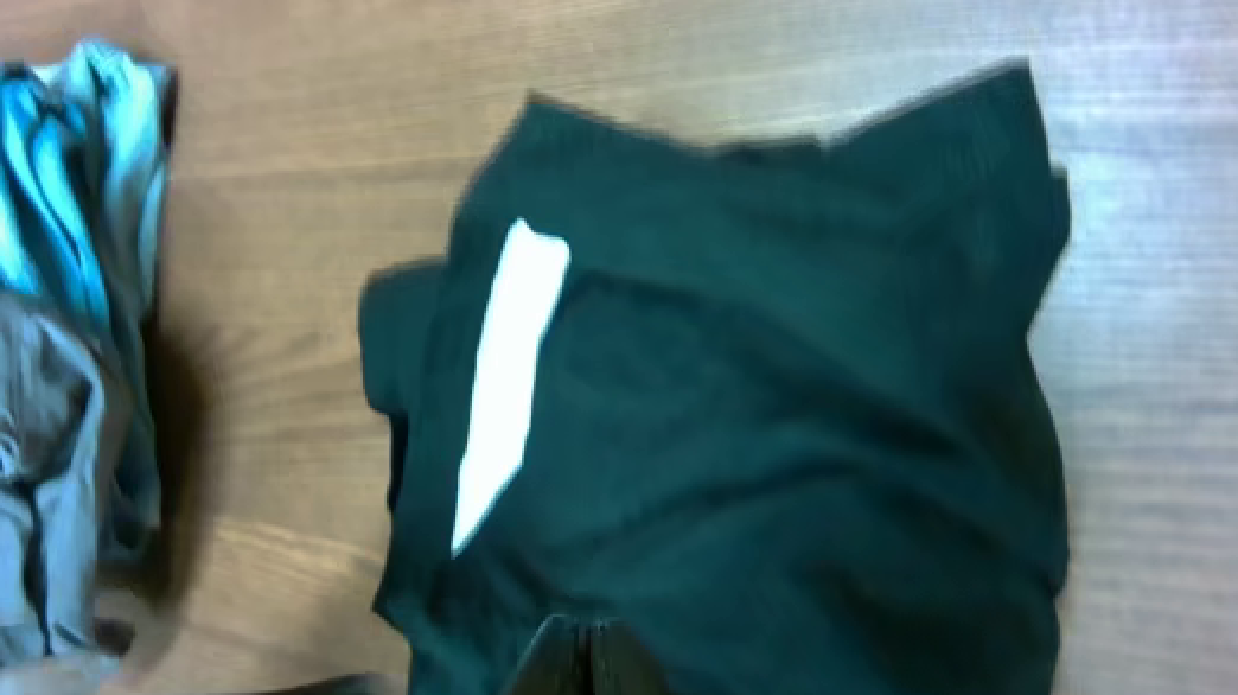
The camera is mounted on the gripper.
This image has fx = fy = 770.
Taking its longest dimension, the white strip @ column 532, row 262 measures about 14 centimetres.
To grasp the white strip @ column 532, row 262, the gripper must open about 3 centimetres.
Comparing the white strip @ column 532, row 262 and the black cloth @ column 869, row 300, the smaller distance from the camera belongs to the black cloth.
